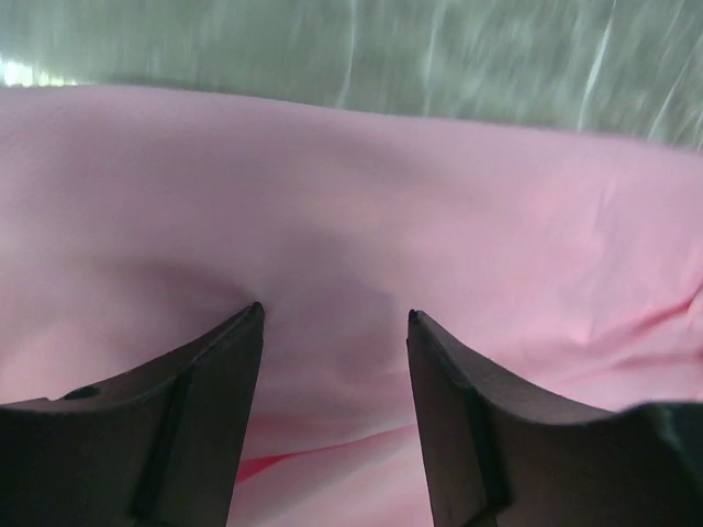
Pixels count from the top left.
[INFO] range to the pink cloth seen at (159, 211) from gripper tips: 65mm.
